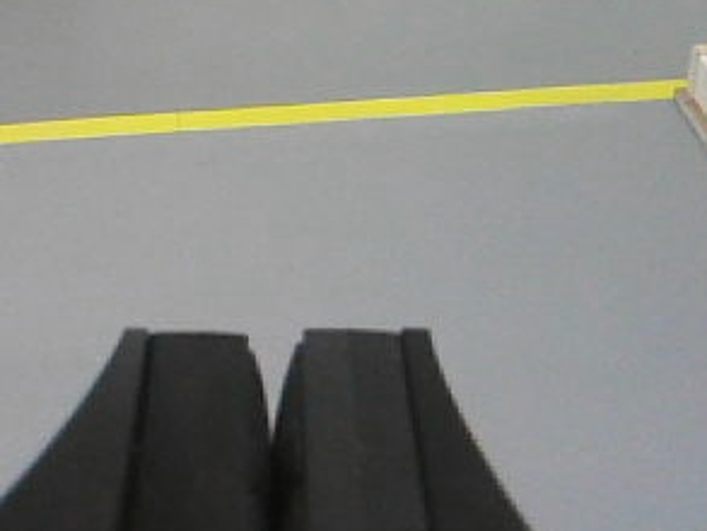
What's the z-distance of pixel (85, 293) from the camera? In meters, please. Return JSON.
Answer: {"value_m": 1.469}
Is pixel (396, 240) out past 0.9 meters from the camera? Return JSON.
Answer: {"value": true}
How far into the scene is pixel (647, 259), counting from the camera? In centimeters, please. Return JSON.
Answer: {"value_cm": 150.4}
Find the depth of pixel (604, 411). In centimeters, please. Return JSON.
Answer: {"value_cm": 131.3}
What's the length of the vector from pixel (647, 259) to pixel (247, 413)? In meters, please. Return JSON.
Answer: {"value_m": 1.435}
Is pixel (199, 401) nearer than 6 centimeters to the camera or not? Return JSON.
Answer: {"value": false}
